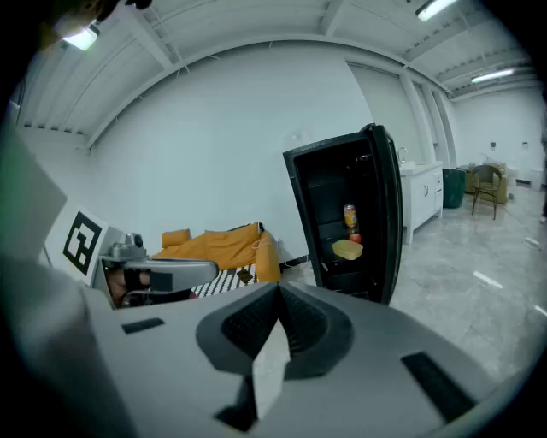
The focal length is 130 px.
Distance of the spot at column 392, row 201 from the lens, in cm?
It's 38.5 cm away.
Give me the depth of the spot at column 278, row 215. Measure in cm.
Approximately 124.3 cm.
camera to the spot at column 250, row 188 distance pls
Measure in cm.
Roughly 115.7 cm.
Can you tell how far the spot at column 185, row 170 is from the camera, in cm?
Looks like 108.6 cm.
The spot at column 265, row 222 closer than 260 cm to the lens? Write 1 for yes and 0 for no.
1
Is the gap between the camera and the spot at column 257, row 180 smaller than 300 cm? Write 1 for yes and 0 for no.
1
the depth at the spot at column 232, row 109, in cm?
Close to 95.5 cm.
